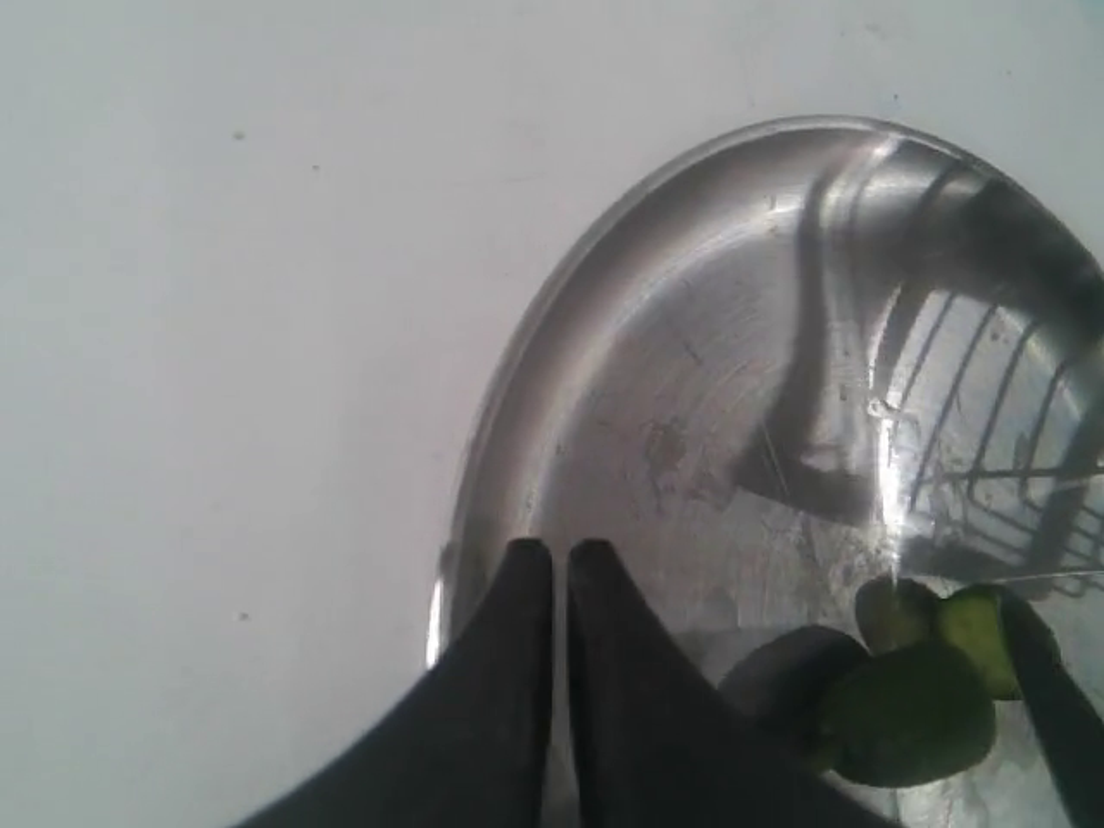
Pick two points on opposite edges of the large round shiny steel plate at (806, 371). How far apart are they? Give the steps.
Actual size ≈ 14.1 cm
Opposite edges: (768, 638), (796, 121)
Size in pixels = sqrt((796 - 768)^2 + (638 - 121)^2) = 518 px
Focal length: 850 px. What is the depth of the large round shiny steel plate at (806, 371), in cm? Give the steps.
Depth = focal length * actual size / size in pixels = 850 * 14.1 / 518 = 23.1 cm
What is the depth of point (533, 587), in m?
0.100
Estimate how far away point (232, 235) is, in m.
0.175
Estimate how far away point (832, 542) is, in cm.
21.5
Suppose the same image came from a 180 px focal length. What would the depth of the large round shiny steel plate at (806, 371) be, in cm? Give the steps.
Depth = focal length * actual size / size in pixels = 180 * 14.1 / 518 = 4.9 cm
